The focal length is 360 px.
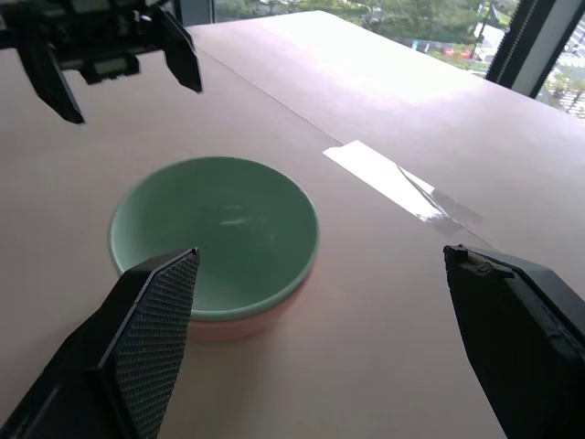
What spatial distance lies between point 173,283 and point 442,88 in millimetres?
646

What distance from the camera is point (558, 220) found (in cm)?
36.8

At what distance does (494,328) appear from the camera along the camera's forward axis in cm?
7.5

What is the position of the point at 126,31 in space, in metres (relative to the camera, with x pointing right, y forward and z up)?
(-0.102, 0.225, 0.119)

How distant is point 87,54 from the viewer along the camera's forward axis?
217 millimetres

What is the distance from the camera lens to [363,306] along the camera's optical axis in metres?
0.268

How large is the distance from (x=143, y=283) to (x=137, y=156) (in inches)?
13.26

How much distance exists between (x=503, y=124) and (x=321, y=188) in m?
0.338

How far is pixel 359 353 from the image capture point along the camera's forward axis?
24.0 cm

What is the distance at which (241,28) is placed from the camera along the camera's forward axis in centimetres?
73.2

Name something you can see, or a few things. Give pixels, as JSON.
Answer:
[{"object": "pink bowl", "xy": [266, 320]}]

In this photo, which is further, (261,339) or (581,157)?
(581,157)

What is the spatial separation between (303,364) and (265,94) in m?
0.400

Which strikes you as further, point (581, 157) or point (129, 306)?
point (581, 157)

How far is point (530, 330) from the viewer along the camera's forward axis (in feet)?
0.213

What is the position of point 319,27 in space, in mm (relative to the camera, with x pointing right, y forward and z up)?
(70, 795, 427)

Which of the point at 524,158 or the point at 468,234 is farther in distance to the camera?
the point at 524,158

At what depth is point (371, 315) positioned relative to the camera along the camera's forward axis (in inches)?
10.35
